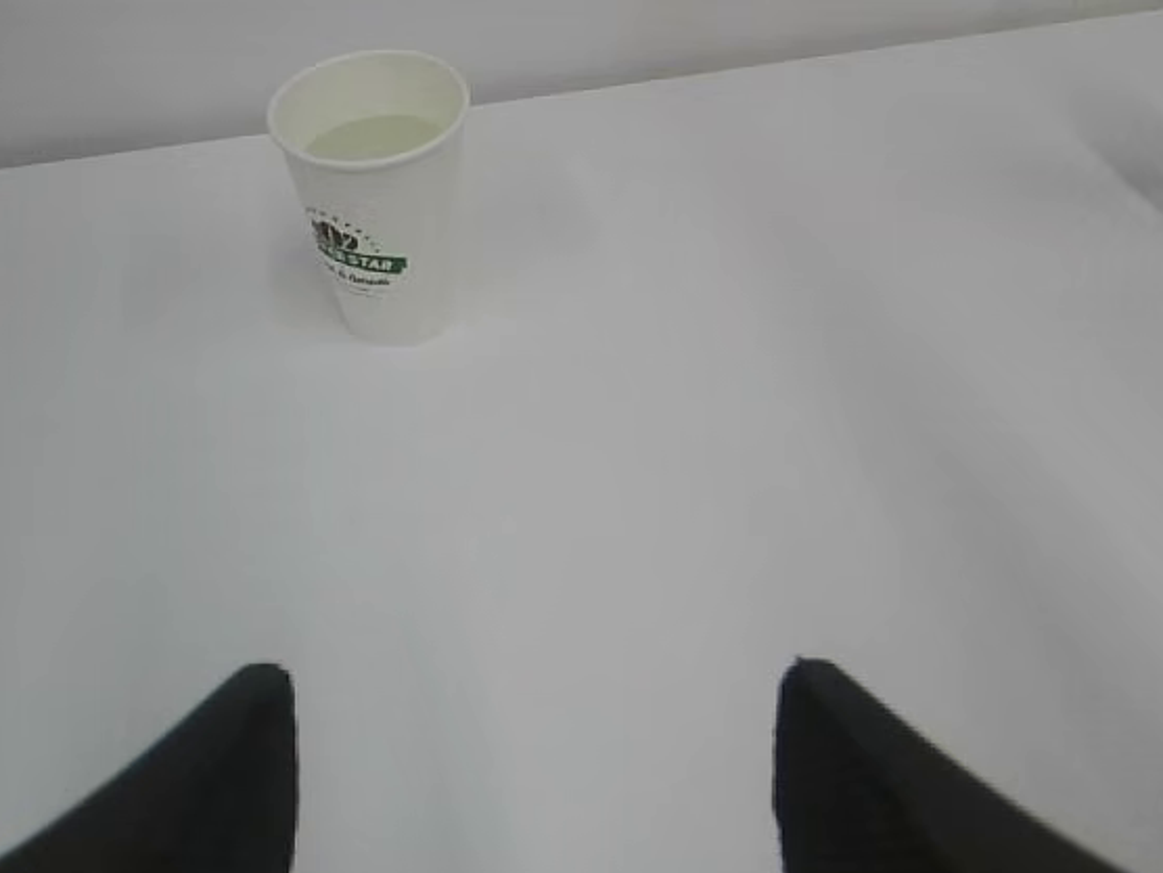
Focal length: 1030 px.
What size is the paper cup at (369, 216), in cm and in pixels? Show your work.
Actual size ≈ 13.2 cm
Endpoints: (369, 51), (369, 340)
Size in pixels = 340 - 51 = 289 px
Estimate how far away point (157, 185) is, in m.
0.603
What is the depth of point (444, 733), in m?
0.375
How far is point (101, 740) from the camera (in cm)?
37.6
